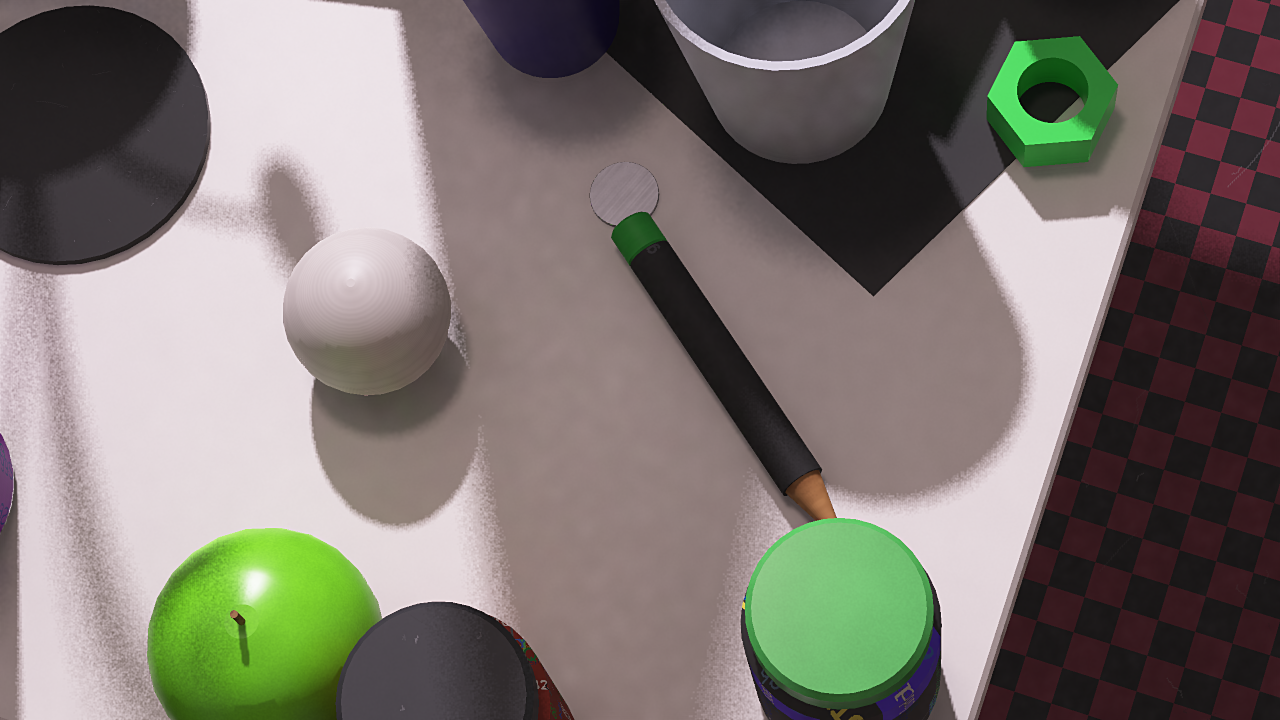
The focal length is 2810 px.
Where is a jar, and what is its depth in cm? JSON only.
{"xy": [842, 626], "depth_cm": 83.0}
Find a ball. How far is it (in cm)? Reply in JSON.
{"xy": [366, 311], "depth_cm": 92.1}
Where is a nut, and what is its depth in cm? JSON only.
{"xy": [1059, 68], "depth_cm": 96.9}
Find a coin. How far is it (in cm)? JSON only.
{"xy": [623, 192], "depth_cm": 98.2}
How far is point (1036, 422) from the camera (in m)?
0.944
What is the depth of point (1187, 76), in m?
1.650
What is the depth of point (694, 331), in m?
0.950
